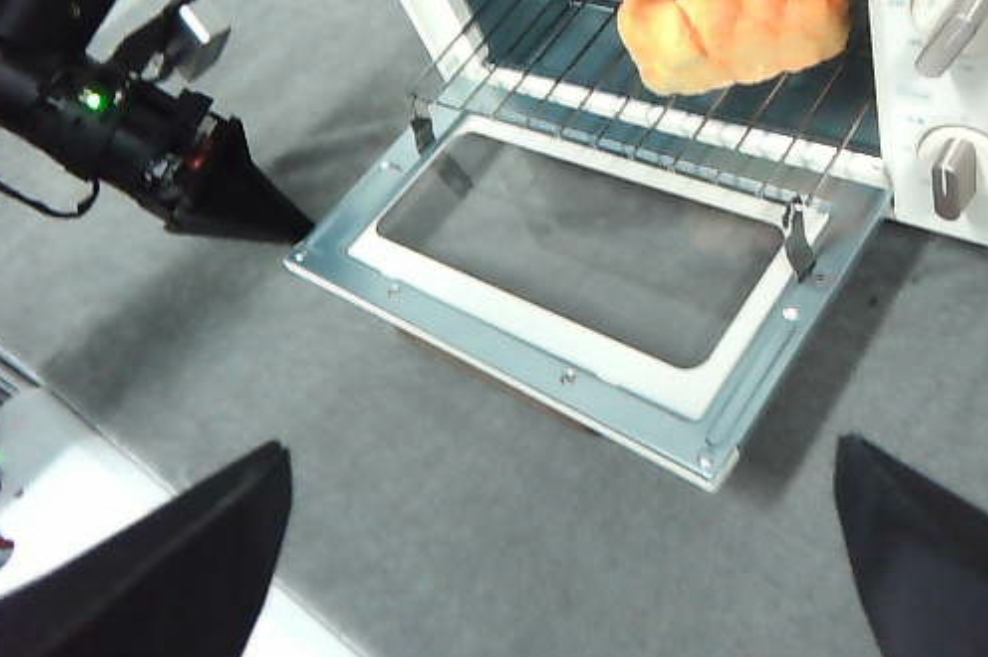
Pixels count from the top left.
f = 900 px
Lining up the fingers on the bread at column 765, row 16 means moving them 3.6 in to the right and 1.0 in up.
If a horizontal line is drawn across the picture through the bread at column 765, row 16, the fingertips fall below it.
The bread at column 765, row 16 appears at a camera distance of 15.7 in.
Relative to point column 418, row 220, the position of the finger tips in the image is lower.
